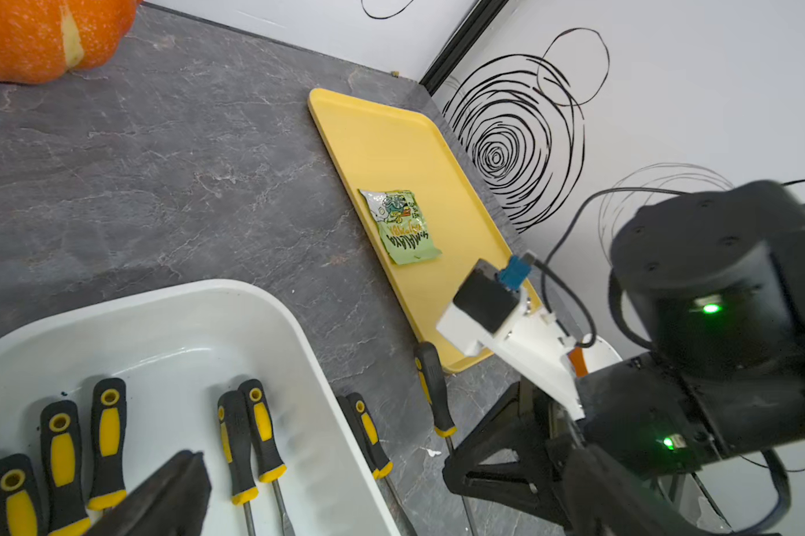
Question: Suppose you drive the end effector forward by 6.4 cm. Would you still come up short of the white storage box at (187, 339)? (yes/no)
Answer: Yes

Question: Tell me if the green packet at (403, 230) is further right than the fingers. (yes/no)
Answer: Yes

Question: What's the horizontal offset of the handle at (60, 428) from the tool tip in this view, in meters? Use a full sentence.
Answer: The lateral offset of the handle at (60, 428) from the gripper fingertips is 0.166 m left.

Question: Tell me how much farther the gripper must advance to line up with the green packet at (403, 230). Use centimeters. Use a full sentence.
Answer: In the gripper's forward direction, the gap from the tips to the green packet at (403, 230) measures 36.9 cm.

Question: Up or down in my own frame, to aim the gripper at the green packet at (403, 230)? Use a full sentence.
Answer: For pointing at the green packet at (403, 230), the required vertical shift in the gripper frame is down.

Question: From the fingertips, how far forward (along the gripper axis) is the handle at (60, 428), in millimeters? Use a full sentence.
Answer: The fingertips would come level with the handle at (60, 428) after a forward move of 75 mm.

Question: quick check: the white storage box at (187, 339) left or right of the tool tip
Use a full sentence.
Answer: The lateral correction needed for the white storage box at (187, 339) is to the left.

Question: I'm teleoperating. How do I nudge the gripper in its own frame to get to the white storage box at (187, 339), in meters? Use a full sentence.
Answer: The TCP reaches the white storage box at (187, 339) after a tool-frame translation of 0.130 m left, 0.078 m down and 0.140 m forward.

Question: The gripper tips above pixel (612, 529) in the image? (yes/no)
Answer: Yes.

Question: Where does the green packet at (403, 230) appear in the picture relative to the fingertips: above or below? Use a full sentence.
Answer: The green packet at (403, 230) appears above the fingertips in the picture.

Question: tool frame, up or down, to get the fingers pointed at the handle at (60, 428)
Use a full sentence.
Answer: In the gripper's own frame, the vertical direction toward the handle at (60, 428) is down.

